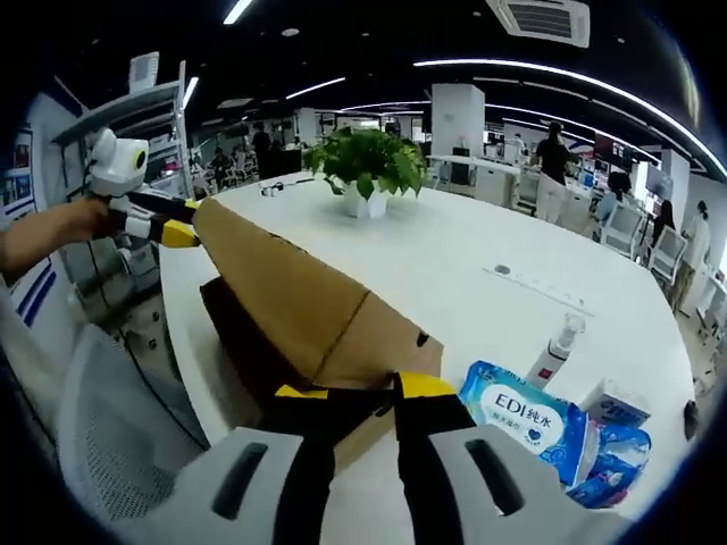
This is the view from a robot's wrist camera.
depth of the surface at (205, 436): 0.184 m.
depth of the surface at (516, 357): 0.280 m.
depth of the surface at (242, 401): 0.234 m.
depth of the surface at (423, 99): 4.868 m.
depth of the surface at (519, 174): 2.360 m.
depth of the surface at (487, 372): 0.229 m.
